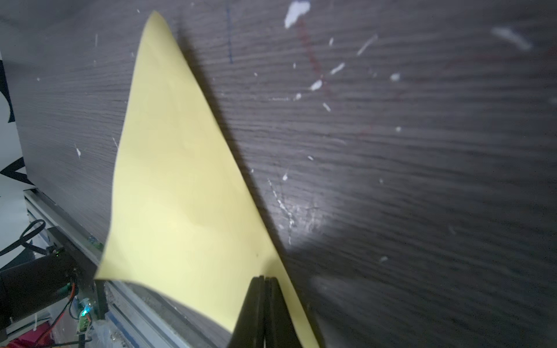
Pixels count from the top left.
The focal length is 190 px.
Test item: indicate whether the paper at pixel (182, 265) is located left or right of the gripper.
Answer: Left, no doubt.
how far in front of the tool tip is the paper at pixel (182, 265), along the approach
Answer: That'd be 2.8 cm.
